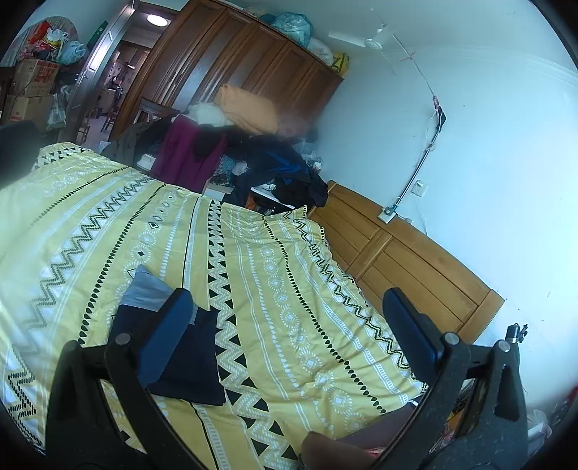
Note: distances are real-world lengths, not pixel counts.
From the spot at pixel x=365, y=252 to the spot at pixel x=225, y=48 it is 216.7 centimeters.
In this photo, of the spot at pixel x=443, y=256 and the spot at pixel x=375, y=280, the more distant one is the spot at pixel x=375, y=280.
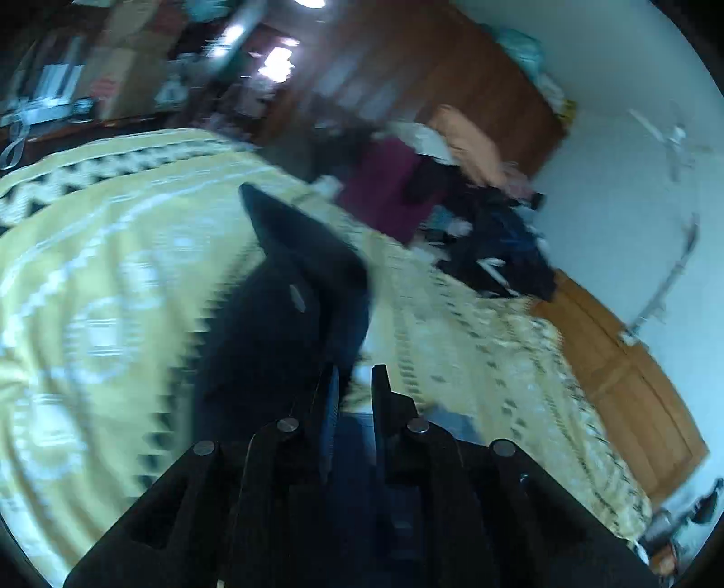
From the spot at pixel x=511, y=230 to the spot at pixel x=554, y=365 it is 85.2 centimeters.
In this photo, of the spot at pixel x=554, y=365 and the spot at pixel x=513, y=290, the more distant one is the spot at pixel x=513, y=290.
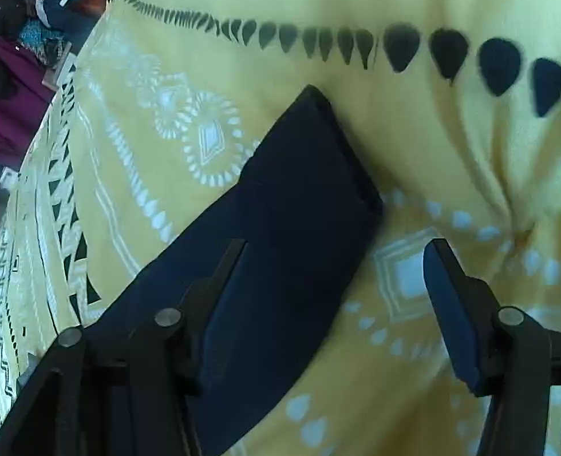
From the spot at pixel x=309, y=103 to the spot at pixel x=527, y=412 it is 15.0 centimeters.
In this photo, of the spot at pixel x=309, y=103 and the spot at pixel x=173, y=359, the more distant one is the spot at pixel x=309, y=103.
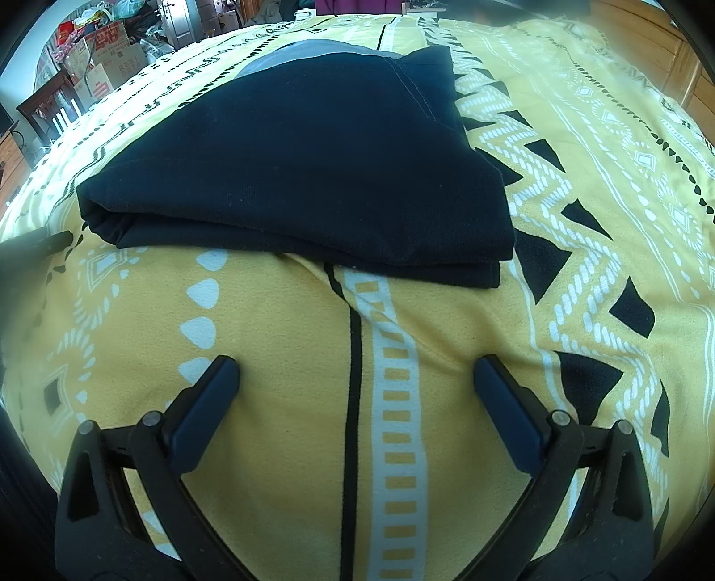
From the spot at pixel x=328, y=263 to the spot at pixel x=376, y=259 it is 2.1 centimeters.
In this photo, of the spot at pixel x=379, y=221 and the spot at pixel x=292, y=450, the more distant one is the spot at pixel x=379, y=221.
